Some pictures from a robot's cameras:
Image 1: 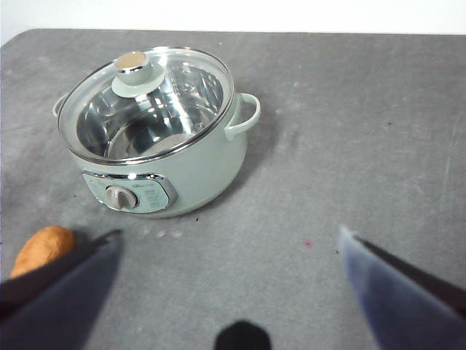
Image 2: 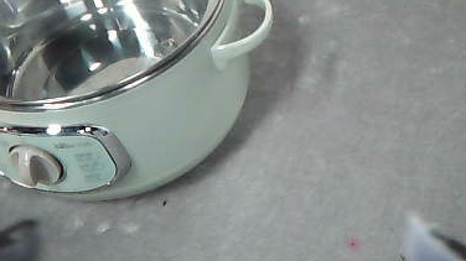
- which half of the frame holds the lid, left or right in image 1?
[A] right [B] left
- B
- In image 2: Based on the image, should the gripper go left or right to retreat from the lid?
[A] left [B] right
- B
